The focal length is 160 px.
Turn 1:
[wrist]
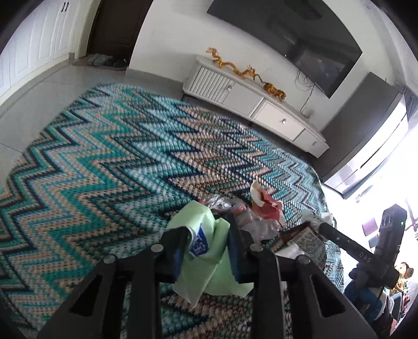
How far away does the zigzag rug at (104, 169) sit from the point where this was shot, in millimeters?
About 146mm
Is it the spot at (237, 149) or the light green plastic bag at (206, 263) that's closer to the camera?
The light green plastic bag at (206, 263)
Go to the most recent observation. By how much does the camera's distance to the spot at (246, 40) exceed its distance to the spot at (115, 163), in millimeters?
About 830mm
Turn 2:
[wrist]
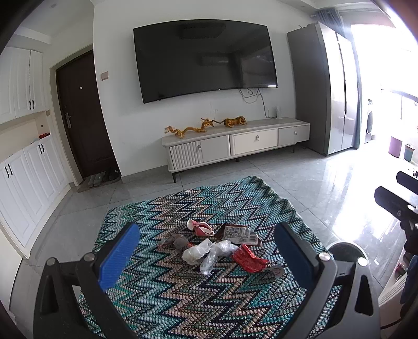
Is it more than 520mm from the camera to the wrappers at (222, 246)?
No
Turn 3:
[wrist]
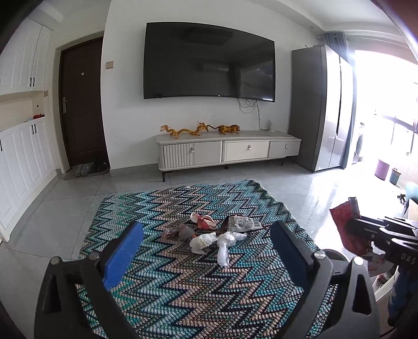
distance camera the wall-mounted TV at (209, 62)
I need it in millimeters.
About 1394mm
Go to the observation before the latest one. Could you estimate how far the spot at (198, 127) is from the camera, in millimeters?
About 1691mm
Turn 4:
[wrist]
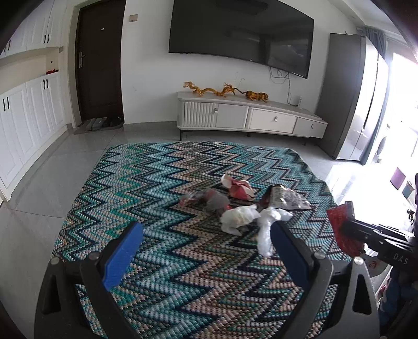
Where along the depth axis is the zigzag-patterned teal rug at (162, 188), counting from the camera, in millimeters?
About 301mm
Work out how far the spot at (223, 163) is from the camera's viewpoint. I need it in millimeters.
About 380mm
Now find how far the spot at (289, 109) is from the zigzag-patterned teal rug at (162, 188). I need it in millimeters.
About 1707mm
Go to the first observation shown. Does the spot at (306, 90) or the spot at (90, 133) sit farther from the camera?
The spot at (306, 90)
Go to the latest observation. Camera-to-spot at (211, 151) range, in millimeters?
About 417mm
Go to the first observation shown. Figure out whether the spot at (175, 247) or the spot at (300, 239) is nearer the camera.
The spot at (175, 247)
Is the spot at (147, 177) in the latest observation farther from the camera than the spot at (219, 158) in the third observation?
No
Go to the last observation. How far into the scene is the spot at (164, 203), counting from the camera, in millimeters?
About 272mm
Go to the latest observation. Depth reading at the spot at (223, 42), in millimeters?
About 1113mm
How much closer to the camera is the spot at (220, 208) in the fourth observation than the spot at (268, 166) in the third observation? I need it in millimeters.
1689mm
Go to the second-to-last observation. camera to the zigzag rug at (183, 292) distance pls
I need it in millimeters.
About 236mm
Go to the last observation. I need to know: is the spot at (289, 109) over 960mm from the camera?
Yes
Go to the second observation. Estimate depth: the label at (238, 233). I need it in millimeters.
About 334mm
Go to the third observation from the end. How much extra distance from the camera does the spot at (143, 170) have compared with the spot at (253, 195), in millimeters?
About 1275mm
